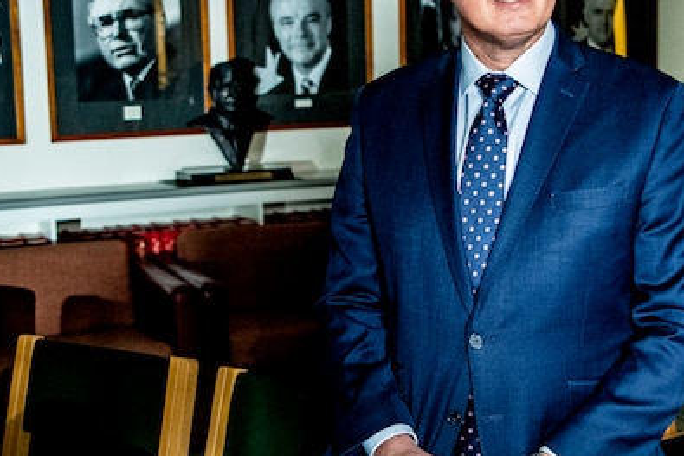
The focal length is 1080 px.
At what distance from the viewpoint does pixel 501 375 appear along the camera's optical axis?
1.73 meters

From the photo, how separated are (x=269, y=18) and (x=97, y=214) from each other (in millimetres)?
1390

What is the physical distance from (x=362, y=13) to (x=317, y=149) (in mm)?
781

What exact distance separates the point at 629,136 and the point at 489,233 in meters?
0.28

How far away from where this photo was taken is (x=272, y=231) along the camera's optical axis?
5049mm

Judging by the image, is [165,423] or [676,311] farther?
[165,423]

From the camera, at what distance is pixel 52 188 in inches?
211

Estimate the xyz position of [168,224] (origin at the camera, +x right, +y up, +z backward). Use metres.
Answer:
(-0.87, 0.02, -5.51)

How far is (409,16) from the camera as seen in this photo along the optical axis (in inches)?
234

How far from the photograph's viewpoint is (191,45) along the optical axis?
5.52 m

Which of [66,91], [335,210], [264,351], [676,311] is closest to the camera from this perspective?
[676,311]

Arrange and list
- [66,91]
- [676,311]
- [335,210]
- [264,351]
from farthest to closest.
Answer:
[66,91], [264,351], [335,210], [676,311]

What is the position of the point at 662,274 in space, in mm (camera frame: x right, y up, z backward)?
(513, -75, -1712)

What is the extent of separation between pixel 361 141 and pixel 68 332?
3.00 meters

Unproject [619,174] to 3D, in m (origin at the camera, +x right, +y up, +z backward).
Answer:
(0.44, 0.09, -1.71)

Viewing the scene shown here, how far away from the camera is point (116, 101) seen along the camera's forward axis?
17.8ft

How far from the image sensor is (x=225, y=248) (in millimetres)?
4963

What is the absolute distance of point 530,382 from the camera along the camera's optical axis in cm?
173

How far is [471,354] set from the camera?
1745mm

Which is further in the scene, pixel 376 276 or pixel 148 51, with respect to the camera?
pixel 148 51

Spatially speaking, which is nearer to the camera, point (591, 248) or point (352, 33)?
point (591, 248)

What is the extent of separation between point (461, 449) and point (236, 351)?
2681mm

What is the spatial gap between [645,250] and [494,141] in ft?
1.02
